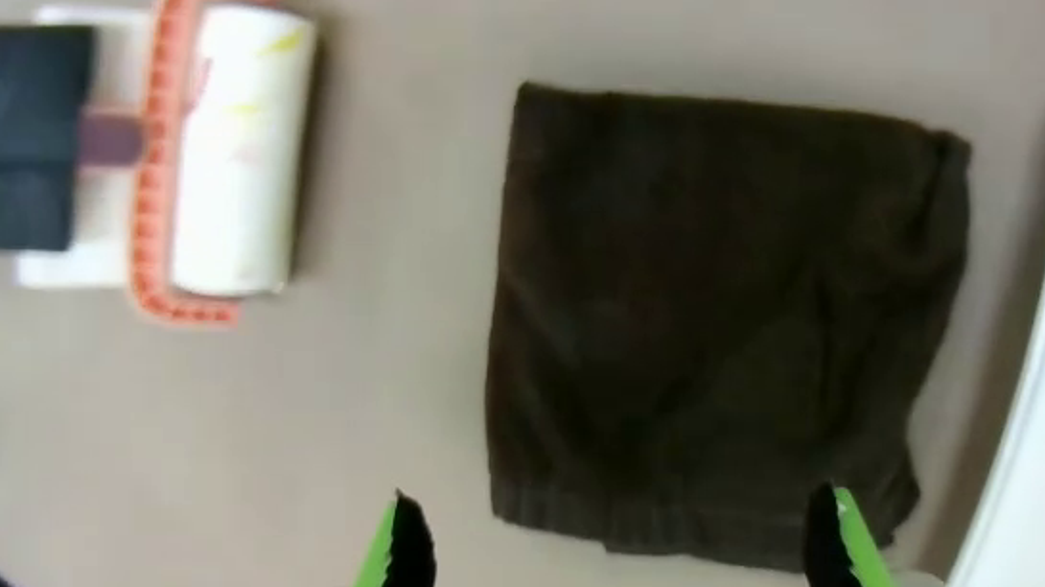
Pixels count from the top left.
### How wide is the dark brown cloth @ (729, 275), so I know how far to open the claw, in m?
About 0.154 meters

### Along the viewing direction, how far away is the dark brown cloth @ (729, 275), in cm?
About 22.8 centimeters

